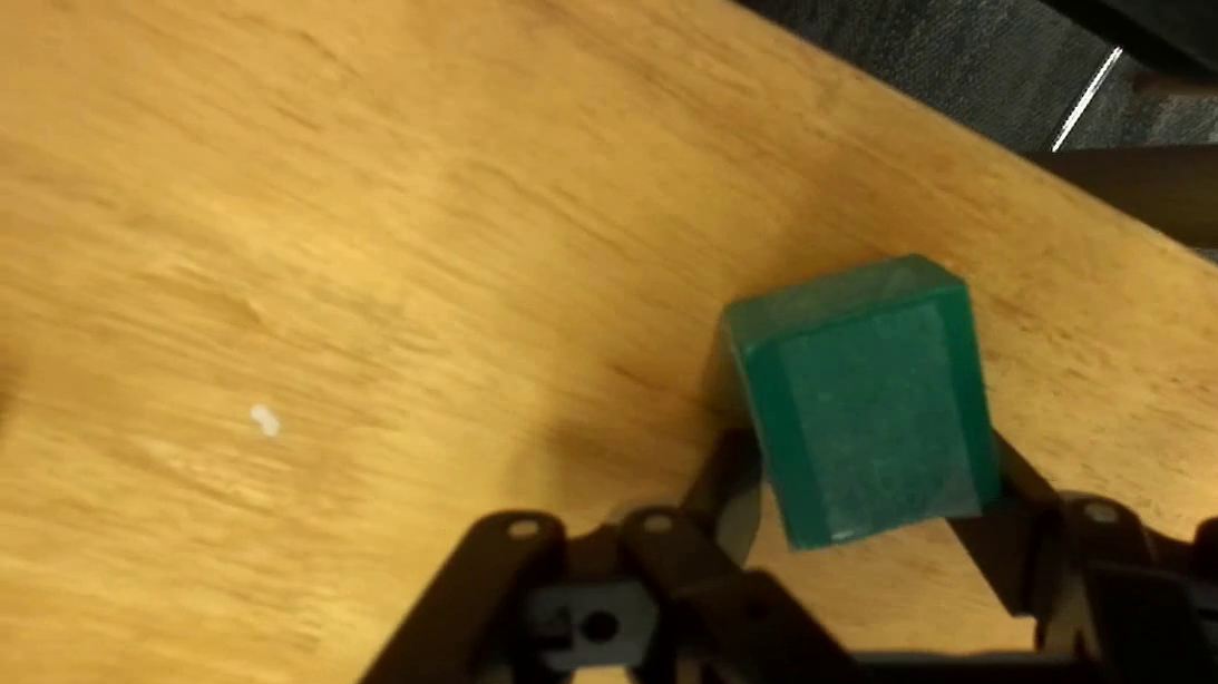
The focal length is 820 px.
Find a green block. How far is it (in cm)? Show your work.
Pixel: (875, 418)
Edge pixels: (836, 272), (890, 529)
Size in the image = √((890 - 836)² + (529 - 272)²) = 263 px
Physical size ≈ 4.7 cm
Distance = focal length · physical size / size in the image = 820 · 4.7 / 263 = 14.7 cm
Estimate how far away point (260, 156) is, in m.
0.13
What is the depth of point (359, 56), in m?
0.13
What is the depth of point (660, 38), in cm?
13.6
